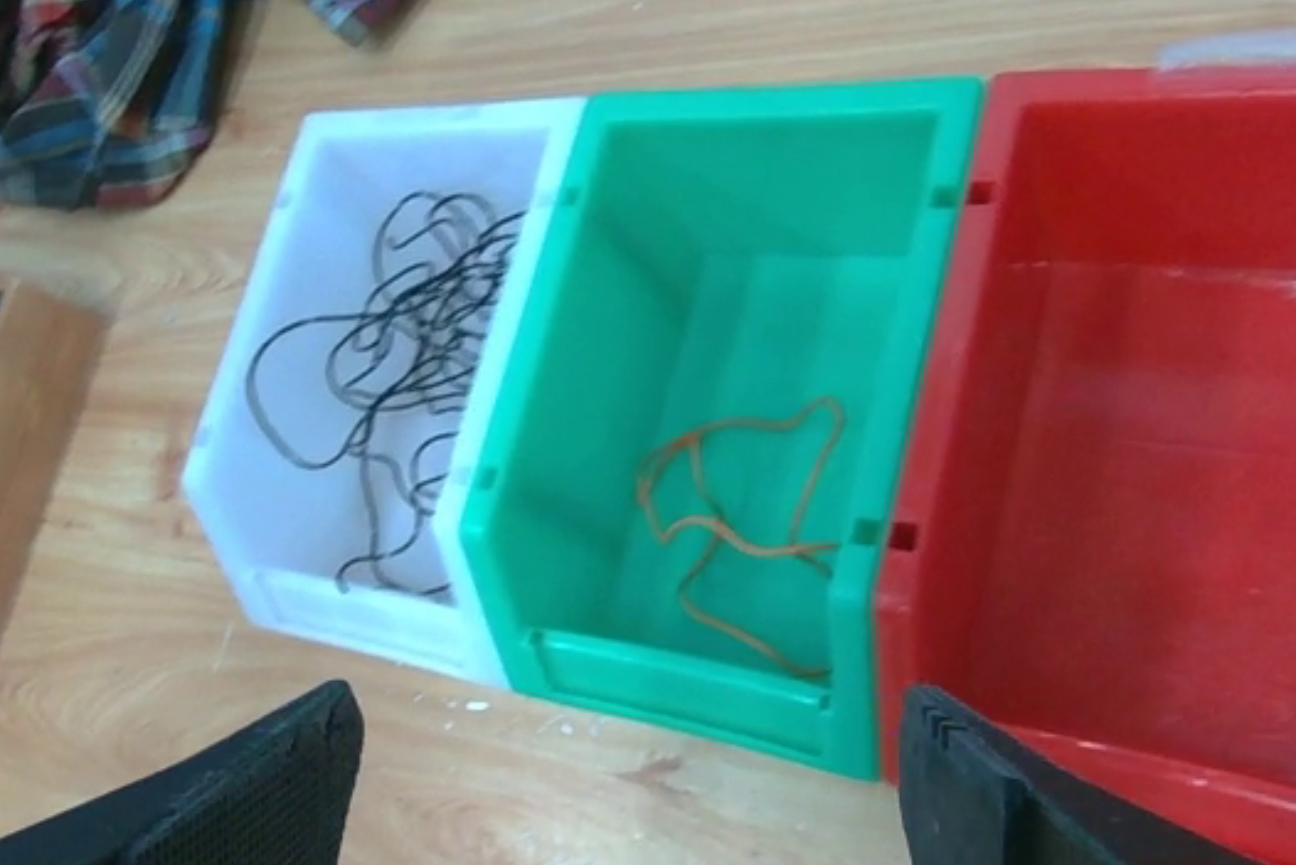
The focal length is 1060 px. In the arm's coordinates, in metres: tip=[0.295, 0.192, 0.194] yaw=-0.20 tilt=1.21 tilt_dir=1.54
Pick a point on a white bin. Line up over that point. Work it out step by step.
White bin: at (287, 516)
Spot straight below the gripper: (909, 814)
Offset right in the image ≈ -0.212 m
Offset up in the image ≈ 0.109 m
Image right, in the arm's axes = (cos(yaw), sin(yaw)) = (cos(-0.20), sin(-0.20)) = (0.980, -0.199)
Image up, in the arm's axes = (-sin(yaw), cos(yaw)) = (0.199, 0.980)
Move = offset right · image right + offset up · image up = -0.212 · (0.980, -0.199) + 0.109 · (0.199, 0.980) = (-0.186, 0.149) m
Goal = tip + move = (0.295, 0.192) + (-0.186, 0.149) = (0.109, 0.341) m
Distance to move = √((-0.186)² + 0.149²) = 0.238 m
Lined up to begin with (within 0.02 m)? 0.238 ≥ 0.02, so no
